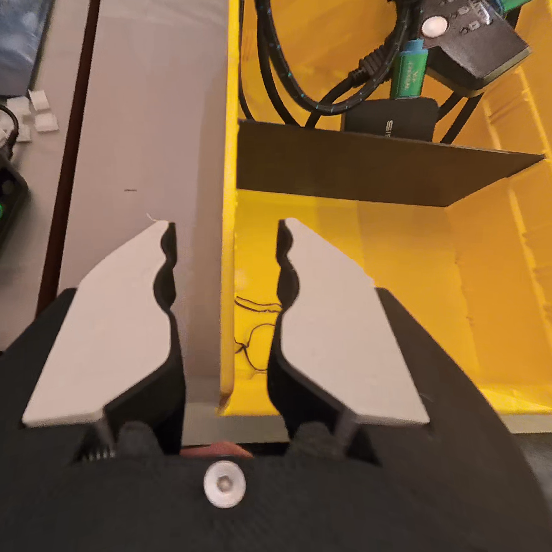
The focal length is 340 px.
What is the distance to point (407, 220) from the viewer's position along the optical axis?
284mm

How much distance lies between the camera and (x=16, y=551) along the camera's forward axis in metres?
0.04

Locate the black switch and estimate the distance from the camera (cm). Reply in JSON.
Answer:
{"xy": [476, 41], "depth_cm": 21.9}

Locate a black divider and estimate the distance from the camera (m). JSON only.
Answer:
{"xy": [368, 171], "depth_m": 0.235}

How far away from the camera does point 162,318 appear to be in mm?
80

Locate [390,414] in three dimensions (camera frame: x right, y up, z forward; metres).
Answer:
(0.020, -0.025, 0.068)

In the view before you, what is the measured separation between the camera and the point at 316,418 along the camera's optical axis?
0.07 meters

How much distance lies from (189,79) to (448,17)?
0.19 meters

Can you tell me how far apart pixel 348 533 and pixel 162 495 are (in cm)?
2.6

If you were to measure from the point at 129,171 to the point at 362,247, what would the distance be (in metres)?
0.18

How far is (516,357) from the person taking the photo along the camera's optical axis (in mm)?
247

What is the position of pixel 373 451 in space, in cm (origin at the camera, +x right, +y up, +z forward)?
(1.5, -2.9, 6.2)

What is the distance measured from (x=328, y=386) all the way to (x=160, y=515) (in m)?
0.04

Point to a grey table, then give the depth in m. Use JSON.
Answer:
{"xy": [156, 93], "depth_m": 0.252}

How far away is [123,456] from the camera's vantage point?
5.5 cm

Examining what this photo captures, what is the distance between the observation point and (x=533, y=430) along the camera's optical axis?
0.27 metres

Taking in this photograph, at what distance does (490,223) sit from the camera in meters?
0.26
